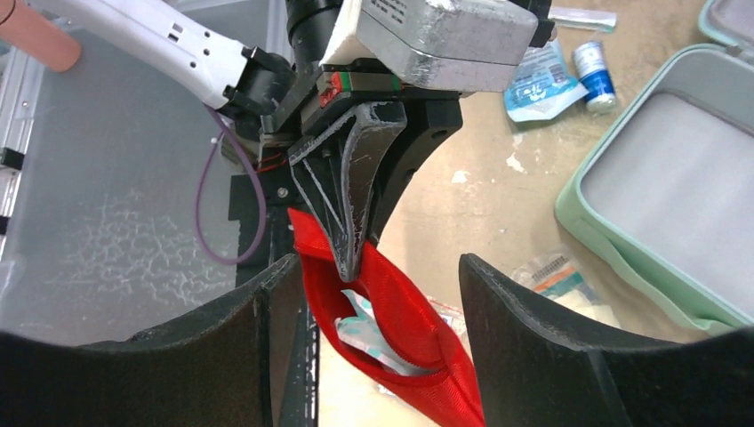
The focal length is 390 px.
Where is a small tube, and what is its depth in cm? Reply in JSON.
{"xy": [29, 31], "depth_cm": 60.5}
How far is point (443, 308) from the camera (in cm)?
45.1
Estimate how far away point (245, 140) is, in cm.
48.9
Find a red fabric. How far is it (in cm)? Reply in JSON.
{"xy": [441, 393], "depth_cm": 18.0}
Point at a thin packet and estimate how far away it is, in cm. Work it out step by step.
Location: (545, 89)
Edge pixels: (505, 104), (566, 68)
Size in the image = sqrt((566 - 505)^2 + (104 - 68)^2) = 71 px
Actual size ≈ 8.4 cm
Depth = focal length * actual size / size in the image = 390 * 8.4 / 71 = 46.1 cm
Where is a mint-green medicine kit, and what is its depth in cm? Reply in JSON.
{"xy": [655, 204], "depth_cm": 43.0}
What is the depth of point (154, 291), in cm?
52.5
